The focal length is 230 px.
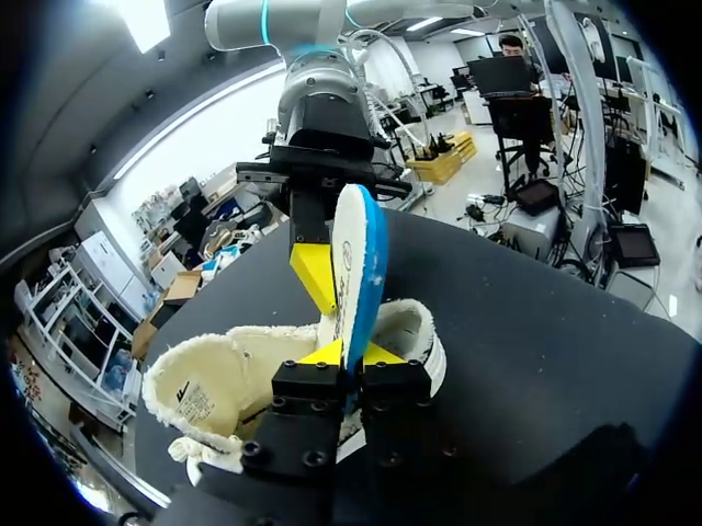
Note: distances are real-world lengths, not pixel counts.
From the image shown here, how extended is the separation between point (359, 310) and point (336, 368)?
2.5 cm

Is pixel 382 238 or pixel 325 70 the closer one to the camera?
pixel 382 238

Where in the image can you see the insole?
[354, 252]

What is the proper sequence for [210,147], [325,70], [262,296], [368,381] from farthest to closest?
[210,147], [262,296], [325,70], [368,381]

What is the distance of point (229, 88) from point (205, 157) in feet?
4.650

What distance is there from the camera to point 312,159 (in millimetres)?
148

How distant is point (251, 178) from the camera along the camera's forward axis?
14.7cm

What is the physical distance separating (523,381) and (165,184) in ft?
16.236

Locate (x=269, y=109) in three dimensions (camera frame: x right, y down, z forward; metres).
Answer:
(-1.584, -2.799, 3.523)

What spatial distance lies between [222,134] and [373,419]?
15.245ft

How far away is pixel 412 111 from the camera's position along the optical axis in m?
5.030

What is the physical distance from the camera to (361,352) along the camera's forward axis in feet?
0.302

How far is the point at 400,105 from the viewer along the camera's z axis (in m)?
1.999

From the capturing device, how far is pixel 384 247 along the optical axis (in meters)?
0.083

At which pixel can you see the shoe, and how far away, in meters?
[219, 378], 0.114 meters

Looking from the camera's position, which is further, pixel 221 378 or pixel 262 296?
pixel 262 296

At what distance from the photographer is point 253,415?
0.144 m

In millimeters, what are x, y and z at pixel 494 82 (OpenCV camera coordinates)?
(798, -990, 845)

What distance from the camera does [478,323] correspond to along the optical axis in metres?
0.167
